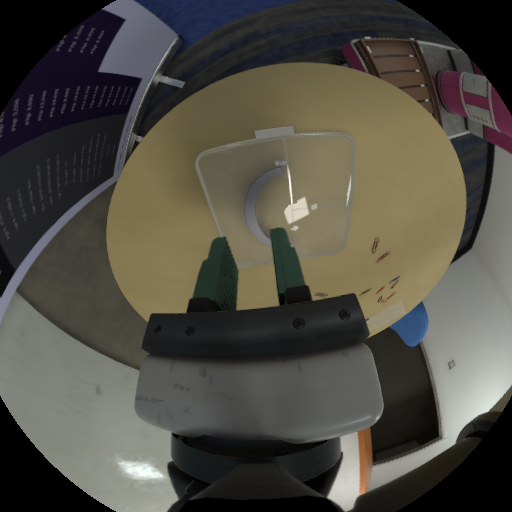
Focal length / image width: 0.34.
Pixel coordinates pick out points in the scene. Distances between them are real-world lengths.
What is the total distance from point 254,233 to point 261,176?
5.9cm

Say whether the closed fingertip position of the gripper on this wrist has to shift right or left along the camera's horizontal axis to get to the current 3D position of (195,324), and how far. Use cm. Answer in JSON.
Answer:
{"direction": "left", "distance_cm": 2.3}

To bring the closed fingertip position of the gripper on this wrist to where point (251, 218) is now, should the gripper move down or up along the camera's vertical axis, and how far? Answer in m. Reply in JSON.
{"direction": "up", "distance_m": 0.032}

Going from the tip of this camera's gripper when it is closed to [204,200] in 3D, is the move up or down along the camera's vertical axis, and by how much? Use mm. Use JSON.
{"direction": "up", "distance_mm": 52}

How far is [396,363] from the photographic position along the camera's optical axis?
6.116ft

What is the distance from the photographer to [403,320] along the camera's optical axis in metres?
0.50

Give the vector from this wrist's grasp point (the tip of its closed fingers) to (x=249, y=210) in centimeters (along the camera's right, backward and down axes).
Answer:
(-0.4, -2.5, -3.9)

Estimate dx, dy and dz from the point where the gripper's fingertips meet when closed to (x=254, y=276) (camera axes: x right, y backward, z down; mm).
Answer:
(0, -111, 31)

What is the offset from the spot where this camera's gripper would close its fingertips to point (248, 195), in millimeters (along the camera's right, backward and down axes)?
(-4, -15, -50)

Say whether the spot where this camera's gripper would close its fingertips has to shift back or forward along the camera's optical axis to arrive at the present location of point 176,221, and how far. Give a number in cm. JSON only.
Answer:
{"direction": "forward", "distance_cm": 4.5}

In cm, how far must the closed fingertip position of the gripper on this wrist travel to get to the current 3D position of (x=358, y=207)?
13.1

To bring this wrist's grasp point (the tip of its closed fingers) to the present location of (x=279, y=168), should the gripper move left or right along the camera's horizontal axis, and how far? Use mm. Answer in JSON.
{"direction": "right", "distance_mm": 21}

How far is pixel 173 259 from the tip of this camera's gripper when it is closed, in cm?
13.8

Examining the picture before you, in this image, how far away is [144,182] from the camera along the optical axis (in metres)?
0.14

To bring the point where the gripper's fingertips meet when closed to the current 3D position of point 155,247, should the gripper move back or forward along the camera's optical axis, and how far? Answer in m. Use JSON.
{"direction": "forward", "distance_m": 0.070}

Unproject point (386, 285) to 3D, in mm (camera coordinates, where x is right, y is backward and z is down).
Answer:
(258, -277, 58)

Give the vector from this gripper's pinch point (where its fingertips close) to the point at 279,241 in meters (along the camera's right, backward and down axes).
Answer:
(0.016, 0.027, -0.006)

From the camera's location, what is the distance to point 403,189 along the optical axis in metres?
0.14
